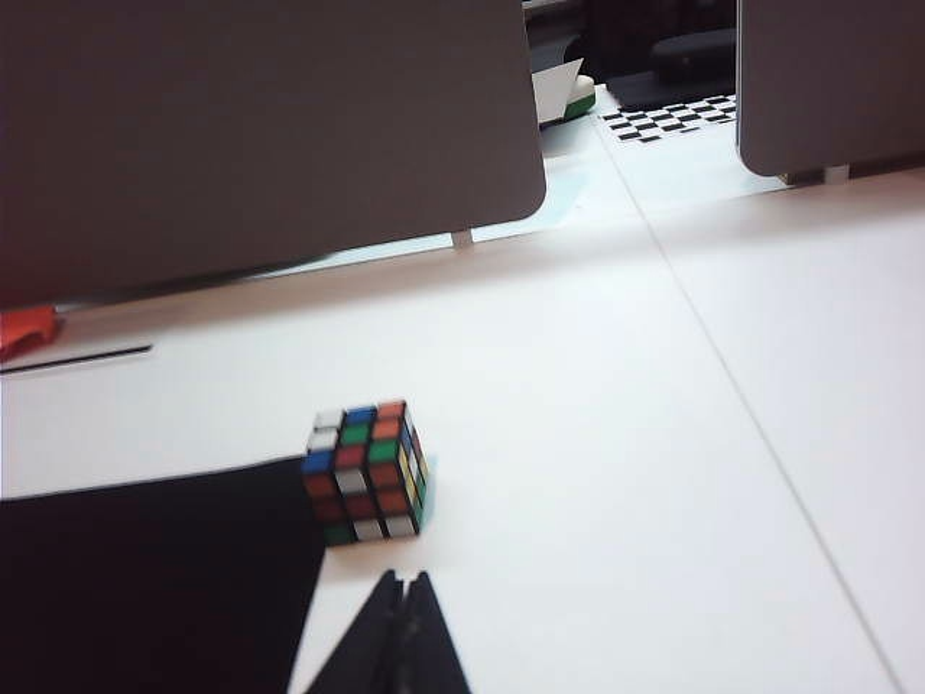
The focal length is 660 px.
lateral correction for the cube located at (364, 472) - Left: 0.05 m.
the cube located at (364, 472) ahead of fingertips along the gripper's axis - 0.21 m.
